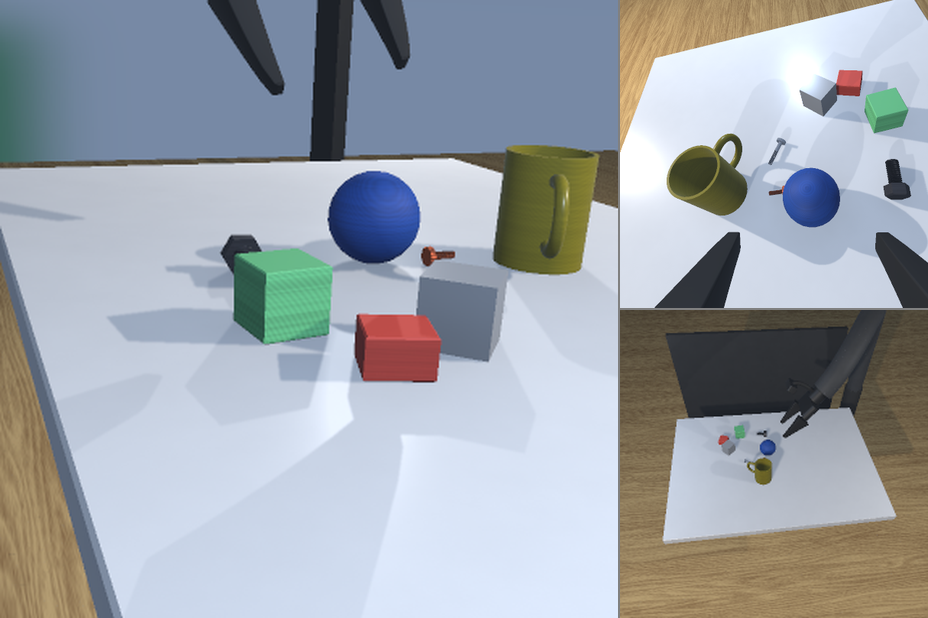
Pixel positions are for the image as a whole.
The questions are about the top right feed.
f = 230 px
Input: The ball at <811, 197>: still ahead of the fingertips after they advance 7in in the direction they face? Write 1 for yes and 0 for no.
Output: 0
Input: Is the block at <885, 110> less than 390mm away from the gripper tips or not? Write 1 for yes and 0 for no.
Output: 1
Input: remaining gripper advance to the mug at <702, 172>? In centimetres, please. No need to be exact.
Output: about 16cm
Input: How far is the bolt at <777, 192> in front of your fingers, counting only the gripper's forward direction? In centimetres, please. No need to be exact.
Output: about 14cm
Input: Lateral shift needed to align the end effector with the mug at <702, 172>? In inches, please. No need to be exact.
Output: 5in to the left
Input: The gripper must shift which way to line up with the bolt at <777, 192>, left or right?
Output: left
